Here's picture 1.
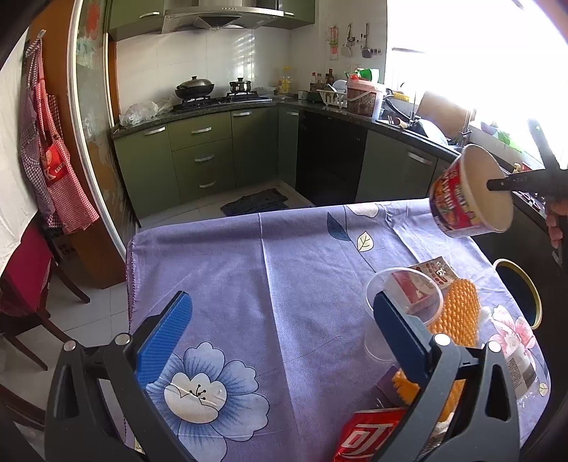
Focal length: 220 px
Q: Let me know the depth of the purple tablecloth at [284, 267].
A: 30.1 centimeters.
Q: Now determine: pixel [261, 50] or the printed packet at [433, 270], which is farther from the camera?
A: Pixel [261, 50].
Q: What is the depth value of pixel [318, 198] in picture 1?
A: 152.7 centimeters.
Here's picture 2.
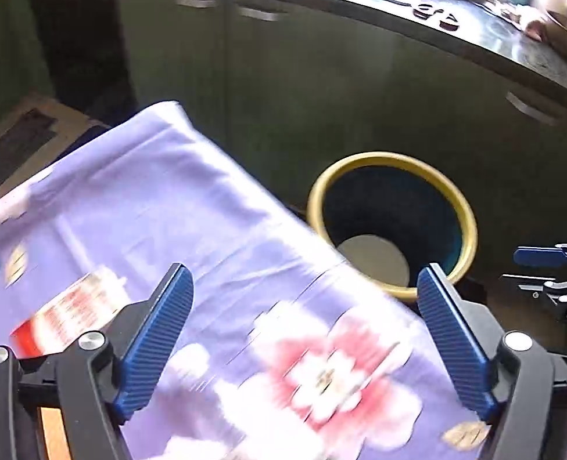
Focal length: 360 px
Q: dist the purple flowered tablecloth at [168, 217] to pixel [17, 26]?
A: 164.0 centimeters.
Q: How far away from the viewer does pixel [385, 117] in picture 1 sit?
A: 101.4 centimeters.
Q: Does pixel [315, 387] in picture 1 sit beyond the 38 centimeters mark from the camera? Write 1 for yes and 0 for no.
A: 0
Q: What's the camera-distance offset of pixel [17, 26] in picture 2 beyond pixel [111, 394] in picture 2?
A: 104.8 centimeters.
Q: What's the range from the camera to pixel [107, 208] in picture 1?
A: 85.2 centimeters.
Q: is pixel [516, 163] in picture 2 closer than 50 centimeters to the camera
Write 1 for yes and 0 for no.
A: 0
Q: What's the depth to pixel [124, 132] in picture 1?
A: 104.8 centimeters.
